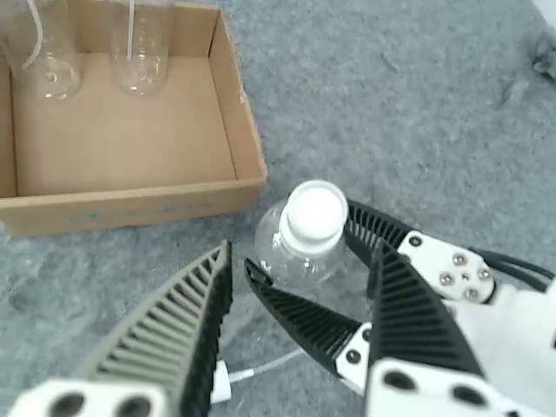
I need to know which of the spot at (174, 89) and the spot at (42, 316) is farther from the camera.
spot at (174, 89)
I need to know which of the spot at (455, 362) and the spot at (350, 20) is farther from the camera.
spot at (350, 20)
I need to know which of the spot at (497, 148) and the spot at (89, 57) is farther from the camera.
spot at (497, 148)
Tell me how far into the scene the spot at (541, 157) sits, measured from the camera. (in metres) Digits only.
0.454
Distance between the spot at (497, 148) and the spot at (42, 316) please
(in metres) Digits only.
0.454
